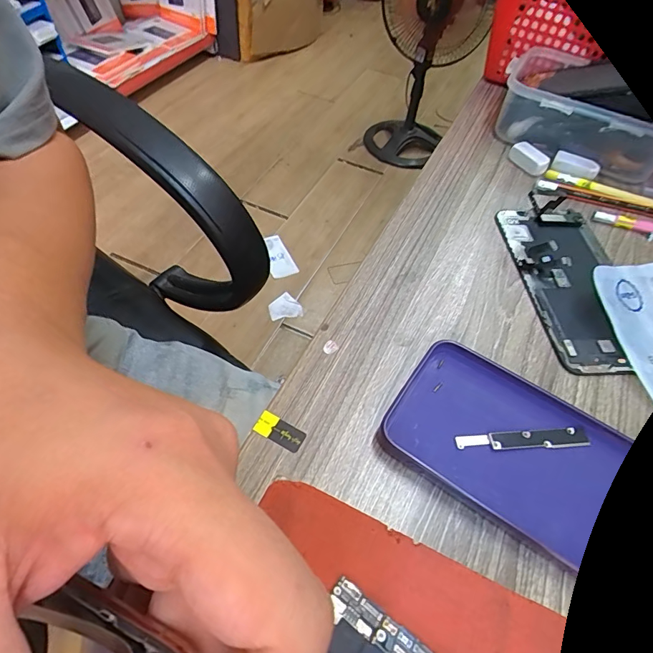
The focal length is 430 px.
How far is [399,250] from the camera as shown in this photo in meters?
0.286

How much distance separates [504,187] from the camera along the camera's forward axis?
0.330m

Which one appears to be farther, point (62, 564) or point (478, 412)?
point (478, 412)

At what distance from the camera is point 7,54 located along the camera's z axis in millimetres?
243

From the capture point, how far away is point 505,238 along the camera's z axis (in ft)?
0.982

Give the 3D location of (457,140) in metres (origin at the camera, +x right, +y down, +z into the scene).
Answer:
(0.110, -0.157, 0.364)

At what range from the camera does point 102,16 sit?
5.843ft

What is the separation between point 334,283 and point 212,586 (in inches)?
45.38

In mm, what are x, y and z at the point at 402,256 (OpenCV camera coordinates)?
(50, -46, 283)

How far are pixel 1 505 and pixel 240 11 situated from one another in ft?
7.427

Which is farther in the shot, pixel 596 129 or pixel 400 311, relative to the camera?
pixel 596 129

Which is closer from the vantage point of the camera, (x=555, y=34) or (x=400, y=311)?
(x=400, y=311)

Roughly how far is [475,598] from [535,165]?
312 mm

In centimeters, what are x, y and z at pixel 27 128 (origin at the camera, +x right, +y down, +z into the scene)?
(-17.1, -11.4, 24.7)

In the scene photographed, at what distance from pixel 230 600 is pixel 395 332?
0.592 ft

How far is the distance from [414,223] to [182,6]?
217.6 cm

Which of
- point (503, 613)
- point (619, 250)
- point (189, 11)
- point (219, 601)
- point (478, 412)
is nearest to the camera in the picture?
point (219, 601)

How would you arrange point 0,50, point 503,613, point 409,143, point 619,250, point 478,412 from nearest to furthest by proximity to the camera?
point 503,613, point 478,412, point 0,50, point 619,250, point 409,143

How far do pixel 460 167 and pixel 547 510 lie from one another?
0.837ft

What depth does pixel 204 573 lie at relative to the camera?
3.44 inches

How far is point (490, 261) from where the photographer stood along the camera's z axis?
0.285 m

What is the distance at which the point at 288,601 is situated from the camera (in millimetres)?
87

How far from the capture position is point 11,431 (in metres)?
0.097
